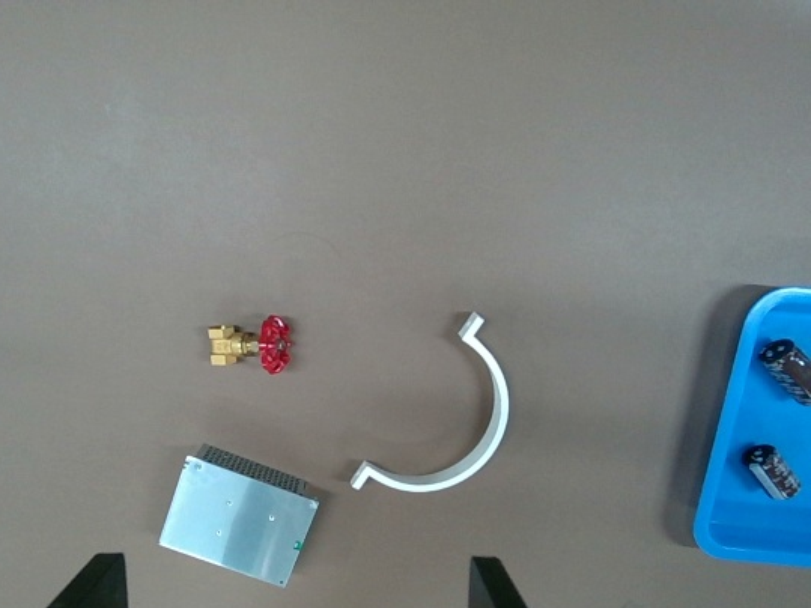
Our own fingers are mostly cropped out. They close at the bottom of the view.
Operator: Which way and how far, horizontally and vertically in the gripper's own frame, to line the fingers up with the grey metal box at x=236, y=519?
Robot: Left: 3.2 inches / down: 4.5 inches.
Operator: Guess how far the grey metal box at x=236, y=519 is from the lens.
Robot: 21.5 inches.
